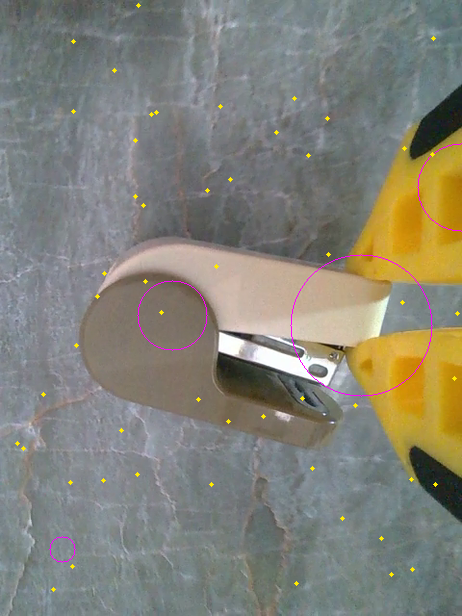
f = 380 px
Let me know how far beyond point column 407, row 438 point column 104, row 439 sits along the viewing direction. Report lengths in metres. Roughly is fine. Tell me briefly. Approximately 0.06m.
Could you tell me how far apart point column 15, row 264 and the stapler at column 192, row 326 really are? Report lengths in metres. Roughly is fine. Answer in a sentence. I get 0.07m.
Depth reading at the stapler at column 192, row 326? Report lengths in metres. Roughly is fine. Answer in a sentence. It's 0.07m away.
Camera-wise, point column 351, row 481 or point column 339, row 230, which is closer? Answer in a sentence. Point column 339, row 230 is the nearer one.
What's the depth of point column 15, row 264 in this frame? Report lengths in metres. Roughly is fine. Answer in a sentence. That's 0.11m.
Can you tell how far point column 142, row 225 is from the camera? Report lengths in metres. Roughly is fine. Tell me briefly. Estimated at 0.11m.
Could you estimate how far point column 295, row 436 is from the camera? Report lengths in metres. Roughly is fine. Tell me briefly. Roughly 0.08m.
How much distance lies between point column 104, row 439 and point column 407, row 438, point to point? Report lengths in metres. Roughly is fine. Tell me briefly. 0.10m
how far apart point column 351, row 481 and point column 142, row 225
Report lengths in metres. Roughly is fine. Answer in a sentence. I'd say 0.12m.
